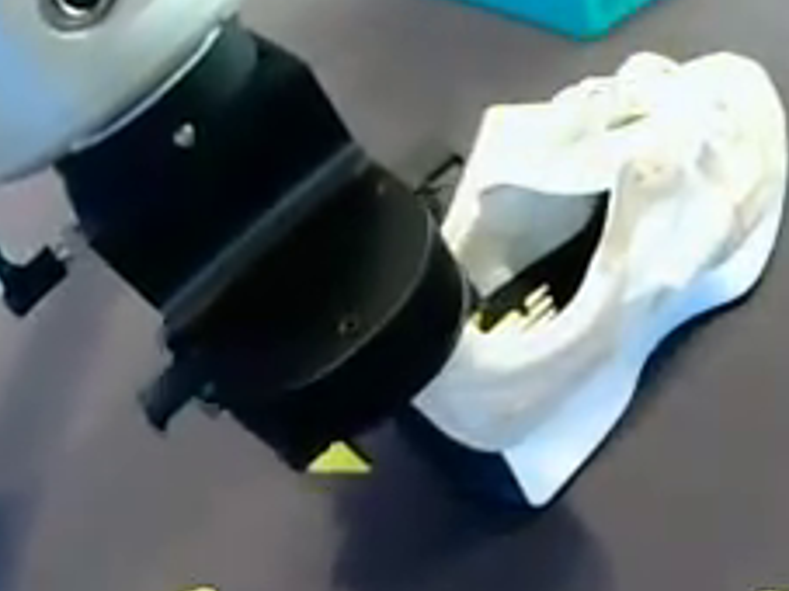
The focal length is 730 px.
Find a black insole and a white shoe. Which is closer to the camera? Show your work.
Black insole: at (561, 269), depth ≈ 35.7 cm
White shoe: at (616, 213), depth ≈ 28.6 cm
Depths: 28.6 < 35.7
Closer: white shoe
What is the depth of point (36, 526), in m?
0.412
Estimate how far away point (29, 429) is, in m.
0.470
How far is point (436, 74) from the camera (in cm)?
56.8
